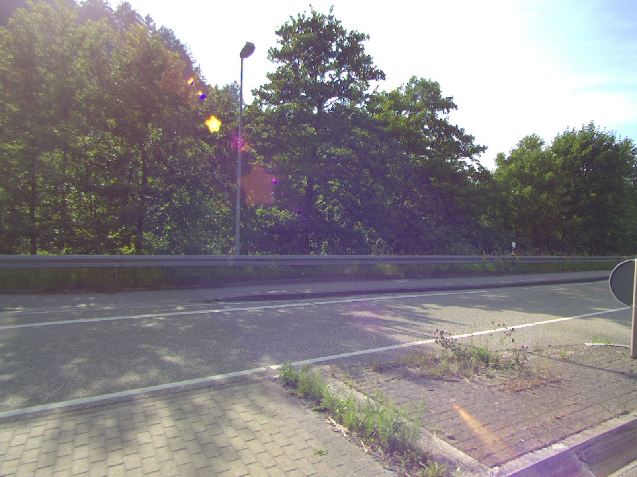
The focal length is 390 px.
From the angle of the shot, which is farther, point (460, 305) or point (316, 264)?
point (316, 264)

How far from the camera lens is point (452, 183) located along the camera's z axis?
2209 centimetres

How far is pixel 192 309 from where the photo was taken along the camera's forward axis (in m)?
8.12

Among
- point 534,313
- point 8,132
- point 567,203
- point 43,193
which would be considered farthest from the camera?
point 567,203

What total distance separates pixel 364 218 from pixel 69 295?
12858 millimetres

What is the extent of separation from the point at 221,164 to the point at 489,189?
15808 mm

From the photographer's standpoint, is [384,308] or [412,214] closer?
[384,308]

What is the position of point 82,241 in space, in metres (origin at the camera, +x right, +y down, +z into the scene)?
(-6.97, 0.09, 11.71)

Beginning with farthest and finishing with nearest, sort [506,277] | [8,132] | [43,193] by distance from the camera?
[506,277] > [43,193] > [8,132]

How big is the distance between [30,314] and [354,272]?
9032 mm

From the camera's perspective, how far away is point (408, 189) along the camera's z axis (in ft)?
84.3

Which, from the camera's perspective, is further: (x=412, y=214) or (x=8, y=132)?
(x=412, y=214)

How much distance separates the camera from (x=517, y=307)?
8.85m

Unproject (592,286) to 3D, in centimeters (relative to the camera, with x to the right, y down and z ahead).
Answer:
(966, 163, 1362)

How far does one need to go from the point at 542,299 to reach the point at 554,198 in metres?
24.2

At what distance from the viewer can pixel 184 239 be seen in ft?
47.5

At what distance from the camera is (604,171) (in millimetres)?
29368

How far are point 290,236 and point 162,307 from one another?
9.36m

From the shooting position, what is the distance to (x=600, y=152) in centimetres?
2909

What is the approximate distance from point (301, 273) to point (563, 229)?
88.6 ft

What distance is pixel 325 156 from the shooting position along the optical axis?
70.3ft

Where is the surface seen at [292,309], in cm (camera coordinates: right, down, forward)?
(-55, 144, 823)

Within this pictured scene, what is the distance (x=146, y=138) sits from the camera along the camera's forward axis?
12.5 metres
